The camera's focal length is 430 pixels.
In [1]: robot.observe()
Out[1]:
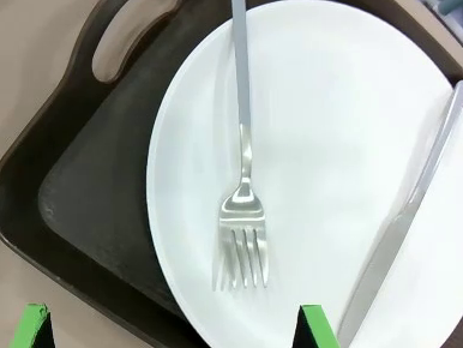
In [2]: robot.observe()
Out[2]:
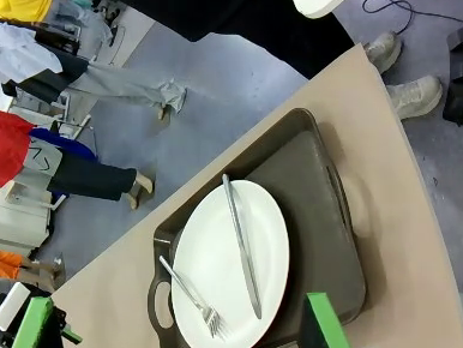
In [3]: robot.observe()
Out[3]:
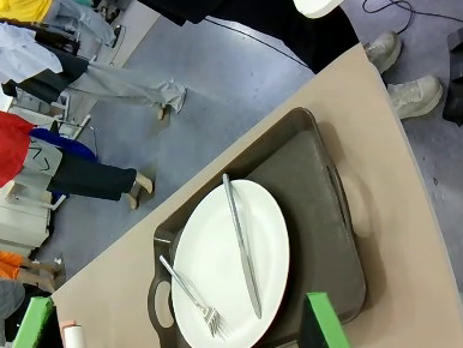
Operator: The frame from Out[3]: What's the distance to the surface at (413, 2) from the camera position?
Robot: Somewhere near 1548 millimetres.
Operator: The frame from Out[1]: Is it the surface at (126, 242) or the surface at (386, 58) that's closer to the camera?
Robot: Closer: the surface at (126, 242)
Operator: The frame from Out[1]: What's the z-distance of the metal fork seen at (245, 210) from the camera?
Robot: I'd say 244 millimetres.
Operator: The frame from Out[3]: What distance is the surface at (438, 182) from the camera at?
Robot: The surface at (438, 182) sits about 1309 millimetres away.
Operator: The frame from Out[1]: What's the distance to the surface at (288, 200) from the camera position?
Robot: That's 256 millimetres.
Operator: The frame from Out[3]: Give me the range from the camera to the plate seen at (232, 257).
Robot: I'd say 618 millimetres.
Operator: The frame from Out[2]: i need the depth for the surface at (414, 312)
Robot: It's roughly 398 millimetres from the lens.
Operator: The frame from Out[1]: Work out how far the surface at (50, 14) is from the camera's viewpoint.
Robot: Somewhere near 245 millimetres.
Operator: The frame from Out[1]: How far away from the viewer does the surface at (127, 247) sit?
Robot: Estimated at 233 millimetres.
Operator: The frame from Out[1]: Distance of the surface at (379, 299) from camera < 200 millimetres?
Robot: no
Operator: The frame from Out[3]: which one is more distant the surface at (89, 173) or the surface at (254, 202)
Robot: The surface at (89, 173) is farther.
